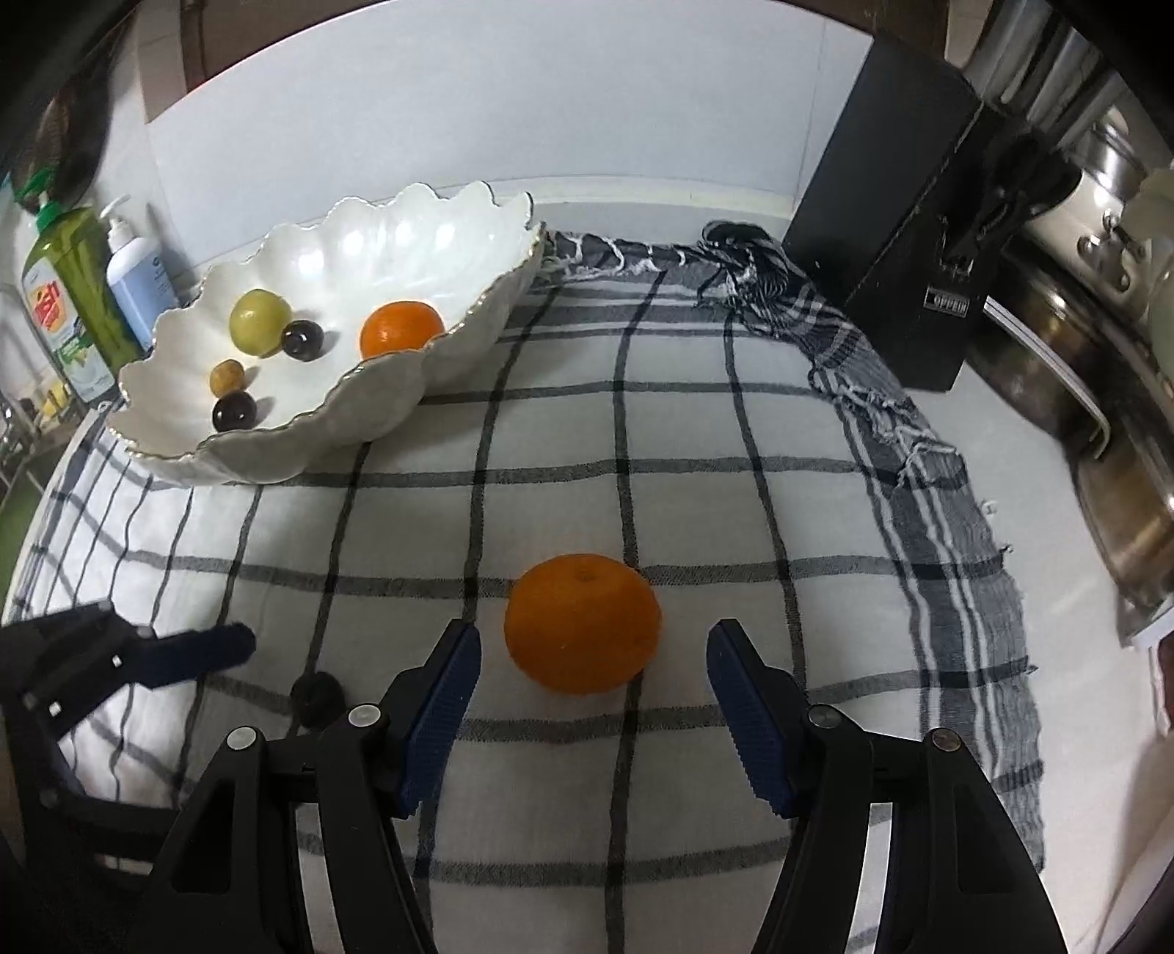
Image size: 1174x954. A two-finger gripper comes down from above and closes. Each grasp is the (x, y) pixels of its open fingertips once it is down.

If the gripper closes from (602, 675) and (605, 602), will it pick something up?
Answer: No

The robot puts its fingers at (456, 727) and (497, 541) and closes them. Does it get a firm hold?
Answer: No

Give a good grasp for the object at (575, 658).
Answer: [[478, 639], [682, 629]]

